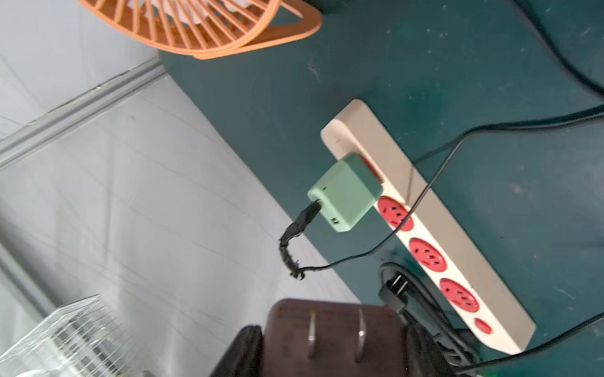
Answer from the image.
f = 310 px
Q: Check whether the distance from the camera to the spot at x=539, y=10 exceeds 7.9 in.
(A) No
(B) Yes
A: A
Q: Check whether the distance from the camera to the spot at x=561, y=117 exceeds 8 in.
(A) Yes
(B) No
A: B
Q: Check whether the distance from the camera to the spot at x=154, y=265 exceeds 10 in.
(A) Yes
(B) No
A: A
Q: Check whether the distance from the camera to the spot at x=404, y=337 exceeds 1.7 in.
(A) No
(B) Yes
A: B
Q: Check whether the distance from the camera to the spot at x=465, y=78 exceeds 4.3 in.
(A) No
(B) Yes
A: B
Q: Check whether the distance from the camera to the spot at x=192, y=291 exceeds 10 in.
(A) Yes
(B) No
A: A
